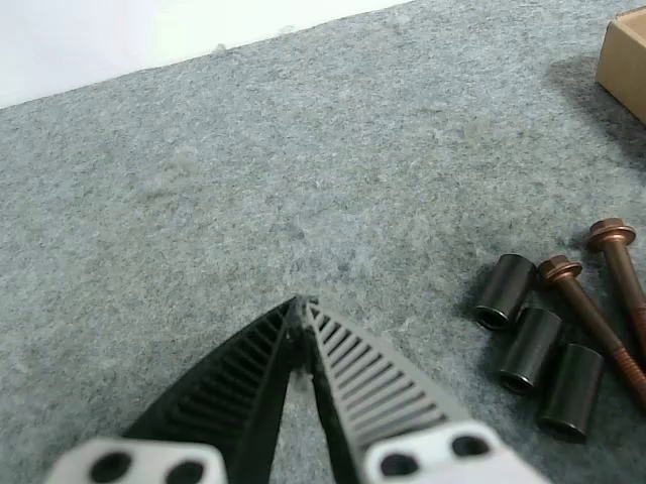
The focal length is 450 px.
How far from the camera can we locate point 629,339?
19.7 centimetres

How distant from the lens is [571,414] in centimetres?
16.9

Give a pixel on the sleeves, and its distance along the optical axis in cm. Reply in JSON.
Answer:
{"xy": [531, 346], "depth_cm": 18.8}

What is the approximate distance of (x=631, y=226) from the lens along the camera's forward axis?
0.760ft

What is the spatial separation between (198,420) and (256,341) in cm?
3.2

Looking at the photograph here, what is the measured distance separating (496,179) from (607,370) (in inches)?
4.71

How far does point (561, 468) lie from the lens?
17.2cm

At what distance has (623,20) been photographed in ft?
0.909

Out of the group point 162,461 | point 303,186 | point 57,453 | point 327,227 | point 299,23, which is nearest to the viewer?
point 162,461

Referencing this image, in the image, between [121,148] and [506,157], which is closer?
[506,157]

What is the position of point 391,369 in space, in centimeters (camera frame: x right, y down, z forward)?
(1.5, 2.8, 9.9)

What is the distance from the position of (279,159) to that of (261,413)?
24.1 cm

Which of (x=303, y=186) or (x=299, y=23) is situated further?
(x=299, y=23)

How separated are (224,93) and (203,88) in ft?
0.078

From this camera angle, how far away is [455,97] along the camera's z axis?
0.322 meters

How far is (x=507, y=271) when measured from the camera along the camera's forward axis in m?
0.212

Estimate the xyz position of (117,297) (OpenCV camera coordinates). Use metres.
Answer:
(-0.118, 0.032, 0.262)

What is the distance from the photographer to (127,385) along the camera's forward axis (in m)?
0.226
